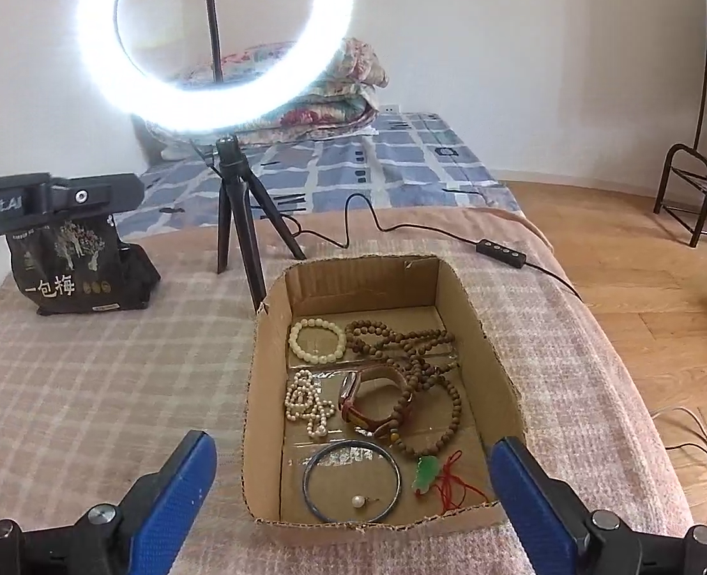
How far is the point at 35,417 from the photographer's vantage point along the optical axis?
309mm

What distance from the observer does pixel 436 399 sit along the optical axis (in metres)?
0.313

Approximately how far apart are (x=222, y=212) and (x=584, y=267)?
3.564 feet

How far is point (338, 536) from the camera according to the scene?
19.1 cm

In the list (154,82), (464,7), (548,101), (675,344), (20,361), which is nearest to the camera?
(154,82)

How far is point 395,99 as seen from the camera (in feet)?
4.996

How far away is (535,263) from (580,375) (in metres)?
0.201

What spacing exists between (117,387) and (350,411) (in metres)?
0.252

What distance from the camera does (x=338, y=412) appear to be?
31.0cm

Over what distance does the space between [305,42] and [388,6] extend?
1.343 metres

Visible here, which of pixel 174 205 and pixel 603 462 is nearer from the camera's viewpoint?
pixel 603 462

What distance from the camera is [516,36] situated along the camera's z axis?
51.74 inches

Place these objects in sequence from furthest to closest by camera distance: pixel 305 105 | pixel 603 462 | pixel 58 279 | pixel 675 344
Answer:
pixel 305 105
pixel 675 344
pixel 58 279
pixel 603 462

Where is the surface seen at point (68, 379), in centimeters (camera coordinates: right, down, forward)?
(-32.9, 9.7, 35.7)

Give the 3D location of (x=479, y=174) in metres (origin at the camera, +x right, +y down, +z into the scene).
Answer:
(0.286, -0.262, 0.845)

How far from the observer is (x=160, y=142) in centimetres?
116.1

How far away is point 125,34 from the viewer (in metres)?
0.907

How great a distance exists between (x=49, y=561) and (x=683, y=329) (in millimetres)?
1263

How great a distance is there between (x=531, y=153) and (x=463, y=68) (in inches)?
19.73

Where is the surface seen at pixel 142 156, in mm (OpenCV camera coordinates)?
(-694, -453, 1122)

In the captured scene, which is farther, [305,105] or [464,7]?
[464,7]

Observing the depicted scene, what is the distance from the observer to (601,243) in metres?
1.216

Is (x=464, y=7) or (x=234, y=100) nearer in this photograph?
(x=234, y=100)
